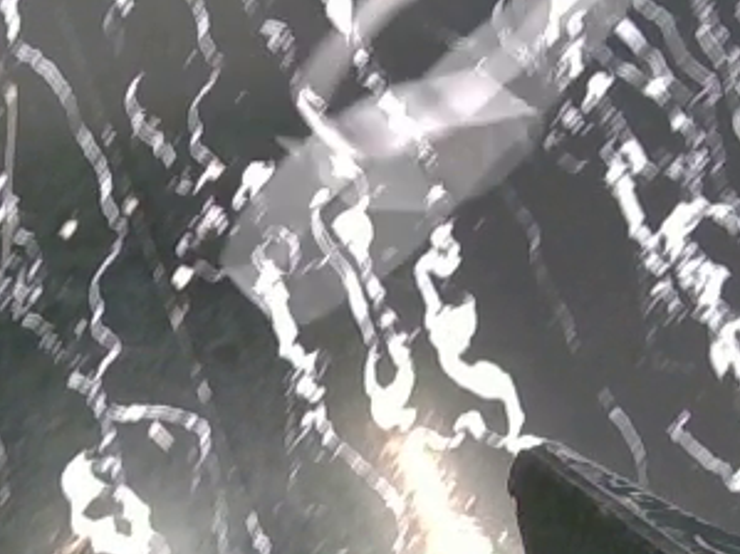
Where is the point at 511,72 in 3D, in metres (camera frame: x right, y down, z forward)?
(0.066, -0.097, 0.481)

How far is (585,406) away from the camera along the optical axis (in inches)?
17.47

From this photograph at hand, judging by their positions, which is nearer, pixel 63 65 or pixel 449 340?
pixel 63 65

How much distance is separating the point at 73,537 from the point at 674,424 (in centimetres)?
27.8

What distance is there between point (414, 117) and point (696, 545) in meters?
0.361

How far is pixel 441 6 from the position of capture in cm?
47.6

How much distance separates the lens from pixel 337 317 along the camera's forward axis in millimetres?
408

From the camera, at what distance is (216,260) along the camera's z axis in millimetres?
394

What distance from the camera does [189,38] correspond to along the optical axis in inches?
16.46

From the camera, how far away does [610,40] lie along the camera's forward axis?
51.1 cm

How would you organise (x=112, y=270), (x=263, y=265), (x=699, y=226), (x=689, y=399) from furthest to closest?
(x=699, y=226)
(x=689, y=399)
(x=263, y=265)
(x=112, y=270)

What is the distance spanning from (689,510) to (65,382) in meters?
0.285

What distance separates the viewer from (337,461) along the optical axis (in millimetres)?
390

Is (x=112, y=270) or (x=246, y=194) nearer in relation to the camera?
(x=112, y=270)

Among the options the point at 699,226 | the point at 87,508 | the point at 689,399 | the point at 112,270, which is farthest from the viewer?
the point at 699,226

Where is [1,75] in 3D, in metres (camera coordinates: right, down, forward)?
(-0.148, -0.082, 0.380)

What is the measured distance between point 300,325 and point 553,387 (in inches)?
4.74

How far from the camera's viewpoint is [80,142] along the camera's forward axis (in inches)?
15.15

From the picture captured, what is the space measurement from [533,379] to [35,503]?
221mm

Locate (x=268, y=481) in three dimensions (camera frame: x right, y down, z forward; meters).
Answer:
(-0.040, 0.081, 0.376)

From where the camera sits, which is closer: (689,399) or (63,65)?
(63,65)

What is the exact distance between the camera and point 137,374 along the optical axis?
1.204 feet

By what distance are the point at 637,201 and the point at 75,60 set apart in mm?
273
